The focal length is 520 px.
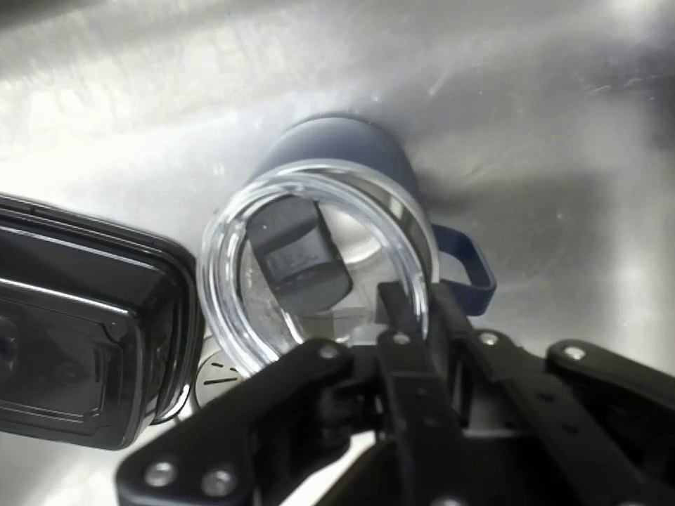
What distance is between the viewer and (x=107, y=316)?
0.270 metres

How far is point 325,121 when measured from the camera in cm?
26.2

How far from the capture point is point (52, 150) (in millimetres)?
285

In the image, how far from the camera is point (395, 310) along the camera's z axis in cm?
14.9

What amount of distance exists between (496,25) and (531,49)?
0.070ft

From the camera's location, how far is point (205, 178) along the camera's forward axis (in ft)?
0.945

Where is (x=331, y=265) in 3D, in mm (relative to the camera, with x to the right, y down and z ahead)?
(-2, 5, 190)

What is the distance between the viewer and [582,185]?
27.9 centimetres

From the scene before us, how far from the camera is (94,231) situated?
0.973 feet

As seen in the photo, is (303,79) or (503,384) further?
(303,79)

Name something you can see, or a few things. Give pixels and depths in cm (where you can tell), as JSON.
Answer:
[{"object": "dark slider", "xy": [297, 254], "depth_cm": 19.2}, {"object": "clear round lid", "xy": [368, 239]}]

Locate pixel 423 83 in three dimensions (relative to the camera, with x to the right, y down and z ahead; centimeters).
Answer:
(4.3, -8.6, 26.2)

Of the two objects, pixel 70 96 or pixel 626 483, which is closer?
pixel 626 483

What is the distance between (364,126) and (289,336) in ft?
0.389

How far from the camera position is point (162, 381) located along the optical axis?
12.53 inches

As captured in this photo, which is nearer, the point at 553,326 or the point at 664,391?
the point at 664,391

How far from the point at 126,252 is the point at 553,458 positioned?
0.870 feet

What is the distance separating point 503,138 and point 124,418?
10.50 inches
